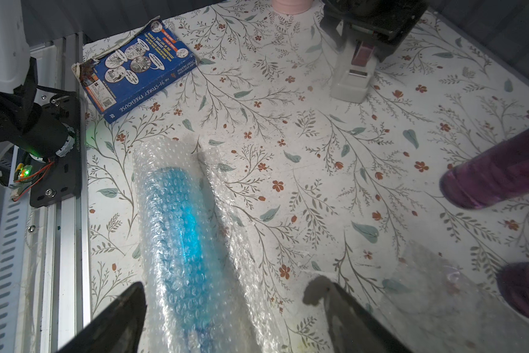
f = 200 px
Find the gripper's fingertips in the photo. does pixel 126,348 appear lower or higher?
lower
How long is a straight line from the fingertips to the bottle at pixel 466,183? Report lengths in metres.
0.306 metres
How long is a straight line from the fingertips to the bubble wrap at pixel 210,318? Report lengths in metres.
0.132 metres
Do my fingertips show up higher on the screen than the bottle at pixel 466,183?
no
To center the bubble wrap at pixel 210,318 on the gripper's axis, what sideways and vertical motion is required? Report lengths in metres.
0.027 metres left, then 0.115 metres down
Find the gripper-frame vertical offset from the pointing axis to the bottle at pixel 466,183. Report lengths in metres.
0.023 metres down
